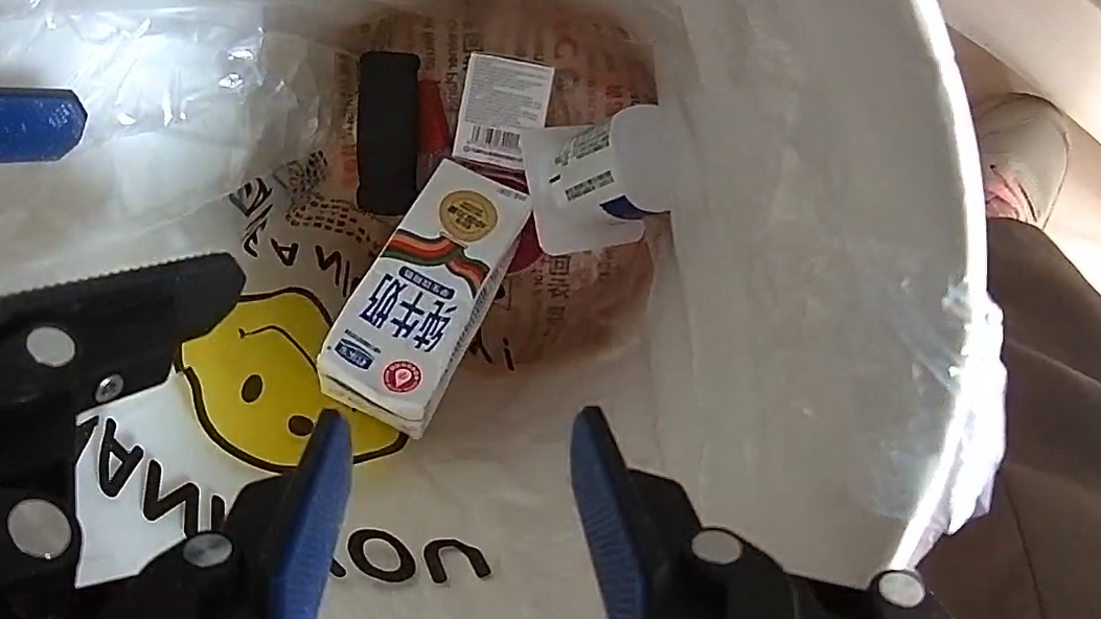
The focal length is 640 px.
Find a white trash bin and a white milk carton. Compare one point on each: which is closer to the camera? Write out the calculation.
White trash bin: at (830, 5), depth ≈ 7.9 cm
White milk carton: at (419, 308), depth ≈ 26.4 cm
Depths: 7.9 < 26.4
Closer: white trash bin
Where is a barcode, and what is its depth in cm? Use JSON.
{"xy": [494, 137], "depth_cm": 31.2}
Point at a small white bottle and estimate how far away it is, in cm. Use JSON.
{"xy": [595, 178], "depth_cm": 27.3}
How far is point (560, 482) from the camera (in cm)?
22.3
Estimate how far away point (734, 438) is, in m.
0.144
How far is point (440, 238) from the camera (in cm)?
28.5
